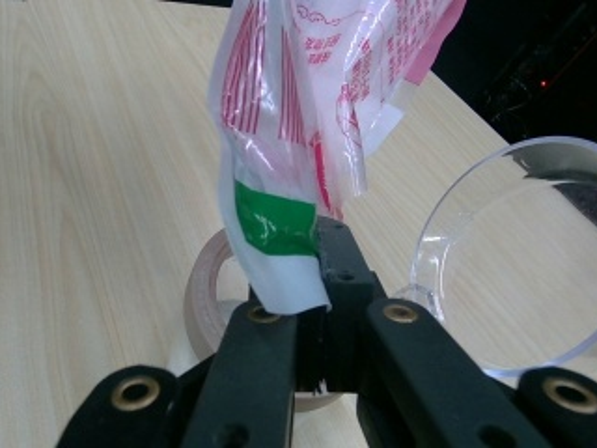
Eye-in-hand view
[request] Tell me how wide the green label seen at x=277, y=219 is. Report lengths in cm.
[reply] 1.1 cm
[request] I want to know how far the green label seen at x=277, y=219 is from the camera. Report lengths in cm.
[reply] 8.1 cm
